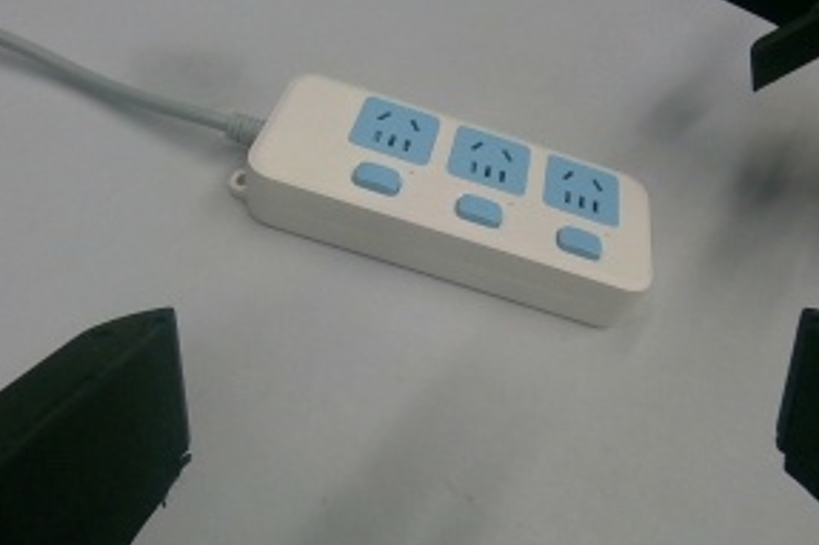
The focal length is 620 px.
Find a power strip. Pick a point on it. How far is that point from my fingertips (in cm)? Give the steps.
Where the fingertips would meet: at (478, 329), depth ≈ 11.4 cm
Power strip: at (386, 181), depth ≈ 24.2 cm
Ahead = object depth − fingertip depth = 24.2 − 11.4 = 12.8 cm
Right of the fingertips ≈ -2.5 cm
Down from the fingertips ≈ -4.9 cm
Straight-line distance = √(ahead² + right² + down²) = √(12.8² + (-2.5)² + (-4.9)²) = 13.9 cm
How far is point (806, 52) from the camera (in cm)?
30.0
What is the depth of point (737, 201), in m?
0.338
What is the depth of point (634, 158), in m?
0.341
